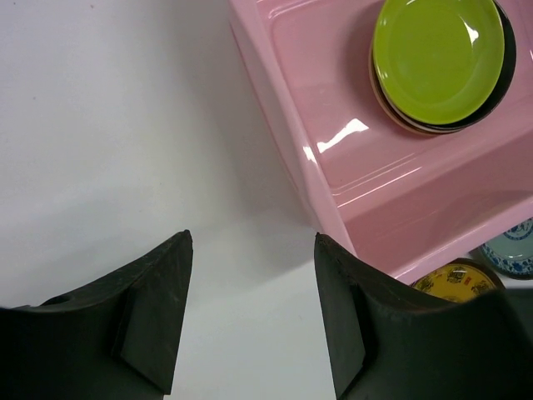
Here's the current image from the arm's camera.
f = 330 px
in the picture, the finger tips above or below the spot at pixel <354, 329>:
above
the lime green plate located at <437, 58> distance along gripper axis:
25.4 centimetres
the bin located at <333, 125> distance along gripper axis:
21.1 centimetres
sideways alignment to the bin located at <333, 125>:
right by 7.9 centimetres
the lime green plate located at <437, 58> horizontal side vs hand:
right
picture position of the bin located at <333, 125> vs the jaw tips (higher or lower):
higher
